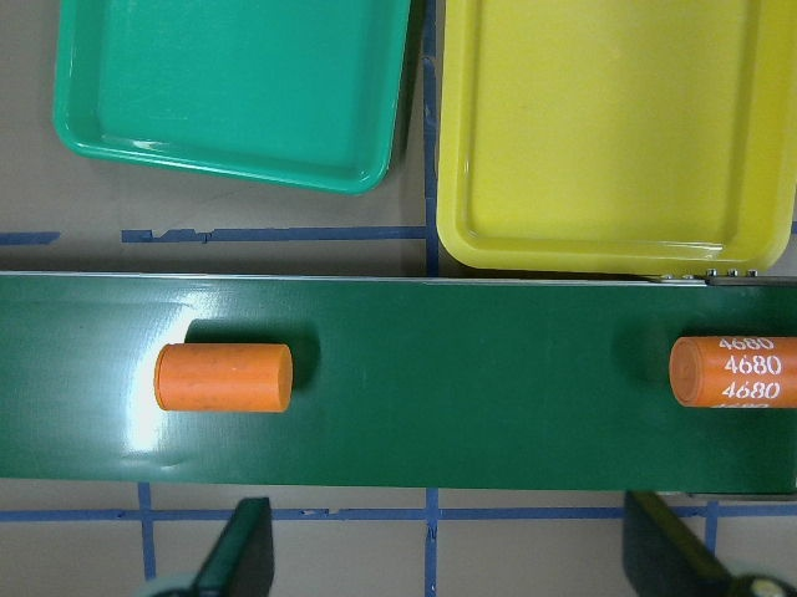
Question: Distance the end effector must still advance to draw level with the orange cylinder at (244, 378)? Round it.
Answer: around 21 centimetres

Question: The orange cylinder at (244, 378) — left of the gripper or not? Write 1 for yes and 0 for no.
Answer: 1

